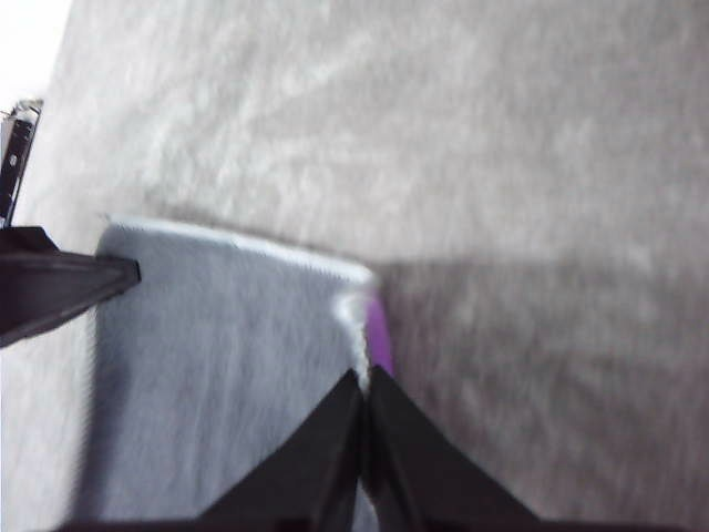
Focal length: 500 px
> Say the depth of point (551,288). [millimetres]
Roughly 115 mm from the viewpoint.
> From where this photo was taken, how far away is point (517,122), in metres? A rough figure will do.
About 0.13 m from the camera.
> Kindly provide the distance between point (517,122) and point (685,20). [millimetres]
I'd say 40 mm.
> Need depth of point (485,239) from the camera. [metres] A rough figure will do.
It's about 0.13 m away.
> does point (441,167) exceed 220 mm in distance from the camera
no
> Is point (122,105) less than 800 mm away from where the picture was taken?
yes
